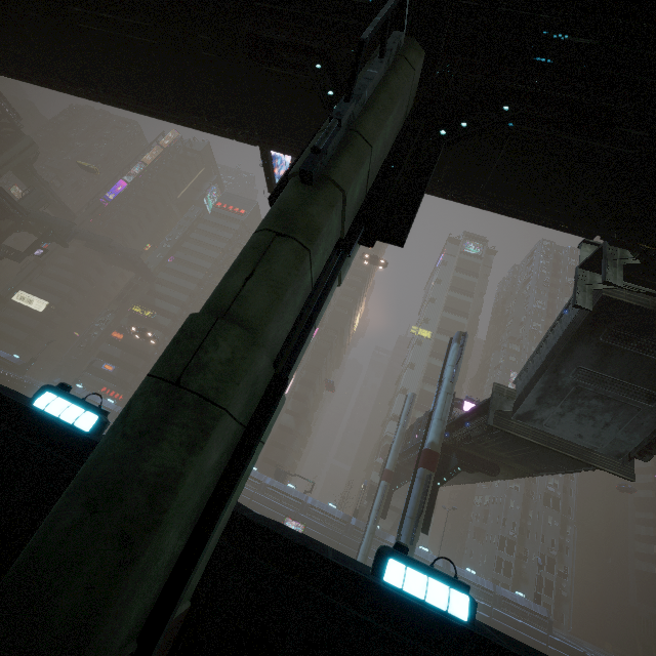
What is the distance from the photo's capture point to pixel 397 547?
4414 mm

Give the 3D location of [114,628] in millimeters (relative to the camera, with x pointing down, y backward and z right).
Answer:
(1976, -2154, -1404)

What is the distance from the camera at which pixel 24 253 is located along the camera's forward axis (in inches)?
1767

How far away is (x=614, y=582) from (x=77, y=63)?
91416 mm

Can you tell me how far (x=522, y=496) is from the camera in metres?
54.2

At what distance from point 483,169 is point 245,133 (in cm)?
719

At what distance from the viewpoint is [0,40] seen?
36.4 feet

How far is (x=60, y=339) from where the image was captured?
71.8 meters

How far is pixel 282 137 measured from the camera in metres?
9.95

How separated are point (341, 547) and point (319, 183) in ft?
148

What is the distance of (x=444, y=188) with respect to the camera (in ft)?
30.6

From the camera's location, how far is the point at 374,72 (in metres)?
4.30

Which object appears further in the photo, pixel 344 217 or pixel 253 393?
pixel 344 217

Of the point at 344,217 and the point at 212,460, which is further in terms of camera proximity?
the point at 344,217

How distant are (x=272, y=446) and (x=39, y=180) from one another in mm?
63993

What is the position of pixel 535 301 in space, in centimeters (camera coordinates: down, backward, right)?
(-573, -7188, 4548)

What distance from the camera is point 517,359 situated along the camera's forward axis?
67.2 meters

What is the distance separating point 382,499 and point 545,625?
89.0ft

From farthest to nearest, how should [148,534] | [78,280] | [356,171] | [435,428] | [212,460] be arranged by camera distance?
[78,280] → [435,428] → [356,171] → [212,460] → [148,534]

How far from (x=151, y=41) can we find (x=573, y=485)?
75.4 metres

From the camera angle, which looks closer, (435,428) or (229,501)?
(229,501)

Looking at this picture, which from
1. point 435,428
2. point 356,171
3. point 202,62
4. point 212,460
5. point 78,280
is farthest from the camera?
point 78,280

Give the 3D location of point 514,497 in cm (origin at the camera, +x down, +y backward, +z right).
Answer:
(2803, -5419, 3073)
